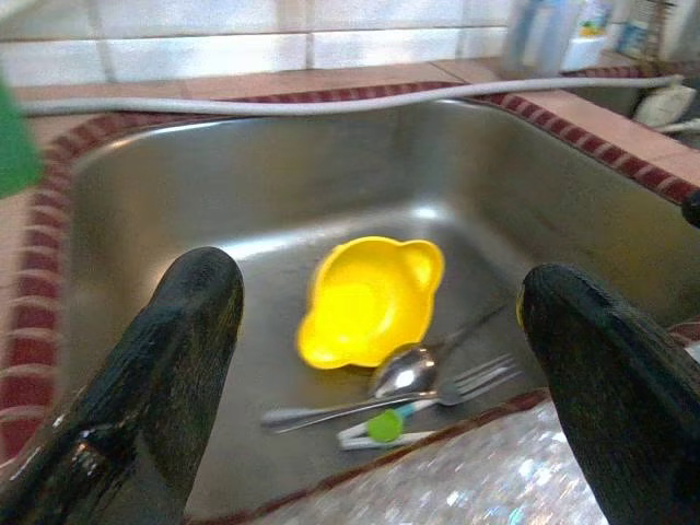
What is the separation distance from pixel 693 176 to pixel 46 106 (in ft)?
1.597

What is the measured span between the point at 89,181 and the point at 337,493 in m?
0.284

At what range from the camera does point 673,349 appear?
0.216ft

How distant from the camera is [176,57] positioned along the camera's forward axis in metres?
0.398

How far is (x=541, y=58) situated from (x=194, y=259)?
462mm

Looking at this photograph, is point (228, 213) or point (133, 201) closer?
point (133, 201)

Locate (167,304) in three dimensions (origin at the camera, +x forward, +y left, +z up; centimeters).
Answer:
(7.6, 3.2, -0.7)

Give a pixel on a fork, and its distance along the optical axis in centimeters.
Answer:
[480, 378], 36.5 centimeters

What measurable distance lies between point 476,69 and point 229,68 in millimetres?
272

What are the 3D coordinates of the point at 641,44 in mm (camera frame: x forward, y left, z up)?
(583, -388, 291)

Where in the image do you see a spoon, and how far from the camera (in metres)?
[398,371], 0.351 metres

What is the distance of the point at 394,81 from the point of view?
1.478 feet

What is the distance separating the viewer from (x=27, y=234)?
0.224 meters

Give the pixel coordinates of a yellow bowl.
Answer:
(365, 301)

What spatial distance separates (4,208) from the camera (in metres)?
0.239

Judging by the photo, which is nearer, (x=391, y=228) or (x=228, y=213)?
(x=228, y=213)

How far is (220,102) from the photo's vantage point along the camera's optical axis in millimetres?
363

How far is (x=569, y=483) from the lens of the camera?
0.121 metres

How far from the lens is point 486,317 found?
41.8cm

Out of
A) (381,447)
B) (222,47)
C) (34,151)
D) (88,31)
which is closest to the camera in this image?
(34,151)
